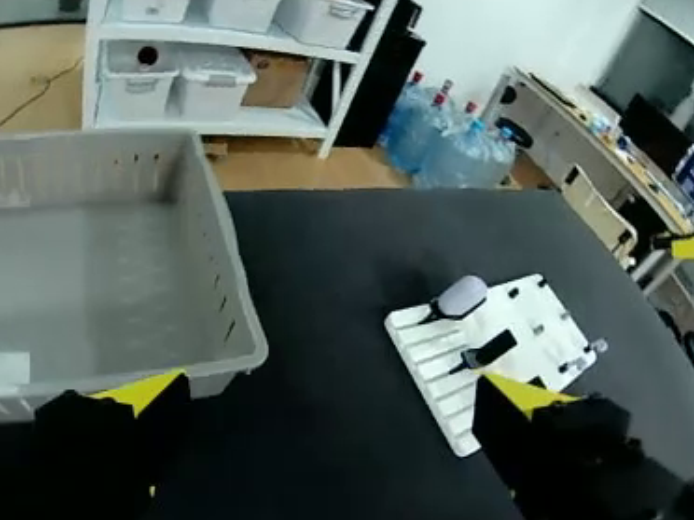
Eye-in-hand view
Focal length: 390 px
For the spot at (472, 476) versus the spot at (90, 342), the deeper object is the spot at (472, 476).
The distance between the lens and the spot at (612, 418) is 3 in.
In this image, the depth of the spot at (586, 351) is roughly 18 in.
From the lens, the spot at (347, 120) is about 77 in away.
